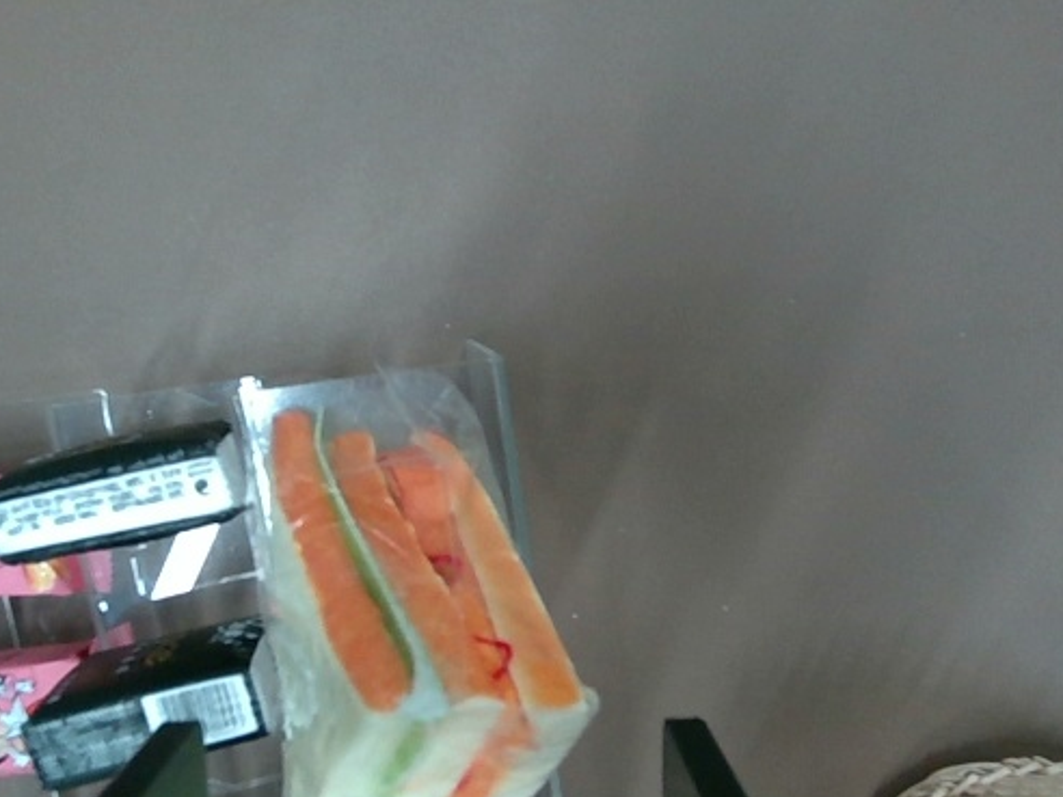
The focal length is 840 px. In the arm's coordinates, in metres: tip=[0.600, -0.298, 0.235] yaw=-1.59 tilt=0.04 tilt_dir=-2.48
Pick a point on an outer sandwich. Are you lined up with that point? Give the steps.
Outer sandwich: at (409, 640)
Where the gripper would land: (441, 731)
Error right in the picture ≈ -0.005 m
Error up in the picture ≈ 0.018 m
Picture right, in the arm's axes = (cos(yaw), sin(yaw)) = (cos(-1.59), sin(-1.59)) = (-0.019, -1.000)
Picture up, in the arm's axes = (-sin(yaw), cos(yaw)) = (1.000, -0.019)
Move = error right × picture right + error up × picture up = -0.005 × (-0.019, -1.000) + 0.018 × (1.000, -0.019) = (0.018, 0.005) m
New position = tip + move = (0.600, -0.298) + (0.018, 0.005) = (0.618, -0.293) m
Distance to move = √(0.018² + 0.005²) = 0.019 m
Lined up (within 0.02 m)? 0.019 < 0.02, so yes
